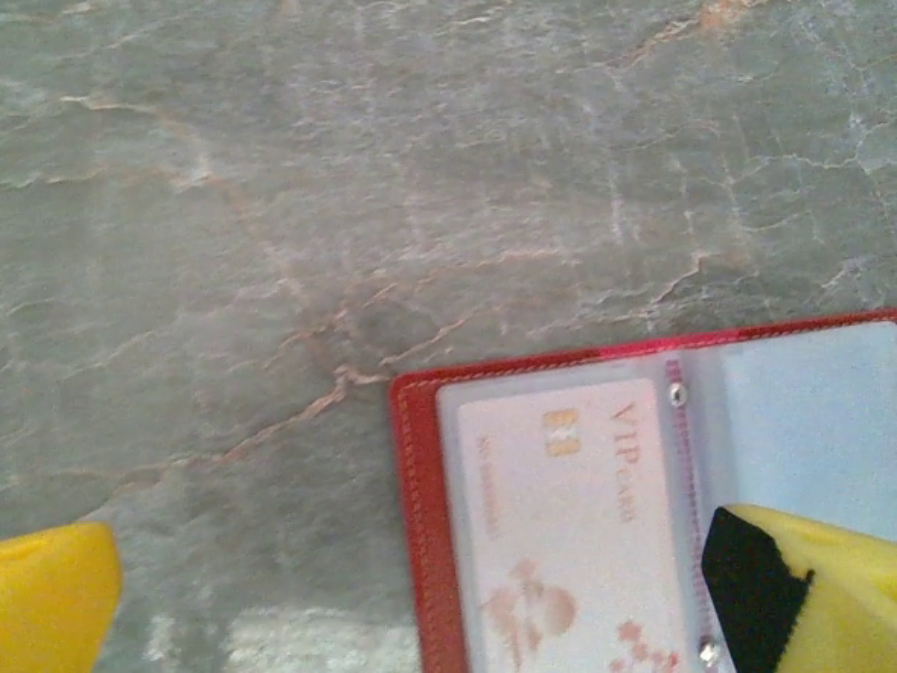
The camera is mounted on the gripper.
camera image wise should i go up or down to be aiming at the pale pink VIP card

down

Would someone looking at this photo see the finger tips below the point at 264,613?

no

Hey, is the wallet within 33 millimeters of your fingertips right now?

no

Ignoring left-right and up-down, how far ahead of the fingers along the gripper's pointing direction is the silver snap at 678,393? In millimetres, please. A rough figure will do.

74

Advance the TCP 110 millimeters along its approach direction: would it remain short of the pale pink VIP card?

no

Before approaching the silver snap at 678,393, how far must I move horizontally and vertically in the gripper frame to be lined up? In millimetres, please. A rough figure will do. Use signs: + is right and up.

76, -21

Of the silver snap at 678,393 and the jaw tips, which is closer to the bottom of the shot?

the jaw tips

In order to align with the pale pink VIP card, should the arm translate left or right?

right

